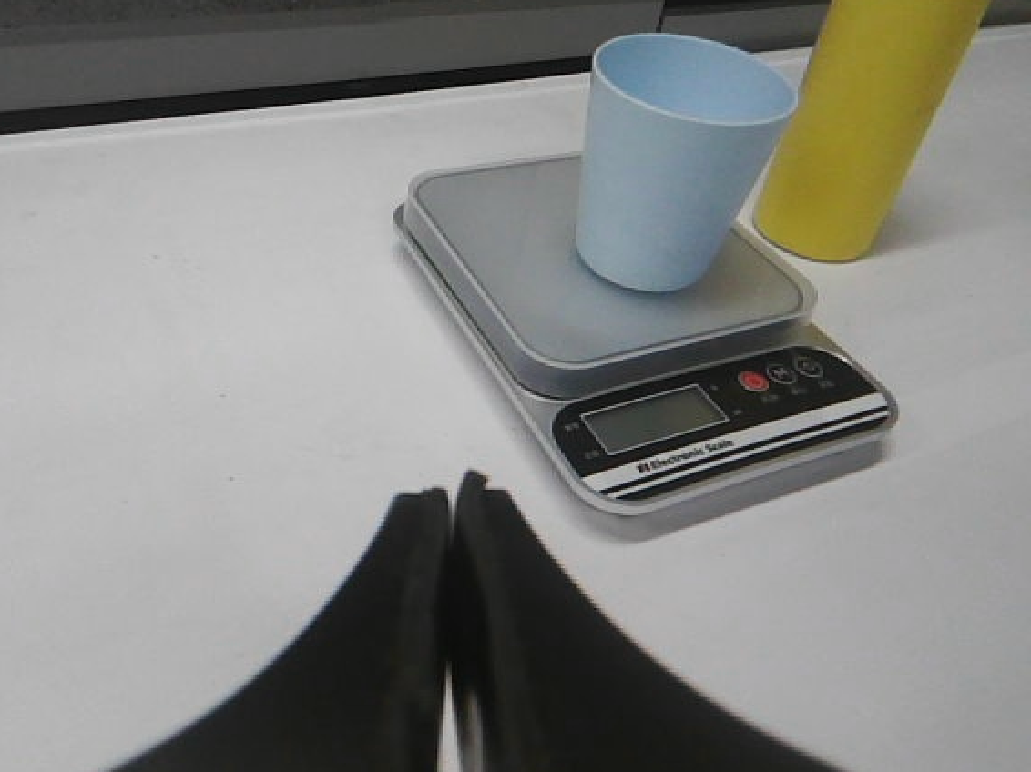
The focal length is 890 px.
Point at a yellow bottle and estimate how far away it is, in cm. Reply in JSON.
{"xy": [908, 6], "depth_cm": 38.3}
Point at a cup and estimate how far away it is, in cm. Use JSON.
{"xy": [689, 97], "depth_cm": 36.7}
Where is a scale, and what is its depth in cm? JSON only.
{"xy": [660, 397], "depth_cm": 34.7}
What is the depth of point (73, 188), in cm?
45.4
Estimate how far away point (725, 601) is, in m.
0.304
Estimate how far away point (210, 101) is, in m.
0.535
